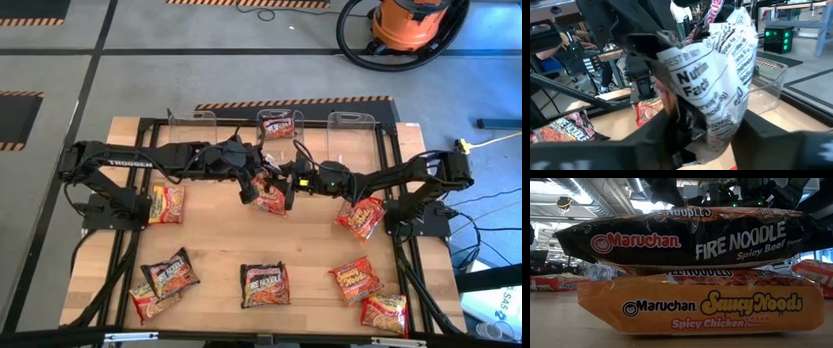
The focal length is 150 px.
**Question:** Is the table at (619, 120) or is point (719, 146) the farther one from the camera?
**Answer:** The table at (619, 120).

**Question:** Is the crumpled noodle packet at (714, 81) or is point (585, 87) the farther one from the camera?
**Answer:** Point (585, 87).

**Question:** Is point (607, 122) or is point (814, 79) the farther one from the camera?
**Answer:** Point (814, 79).

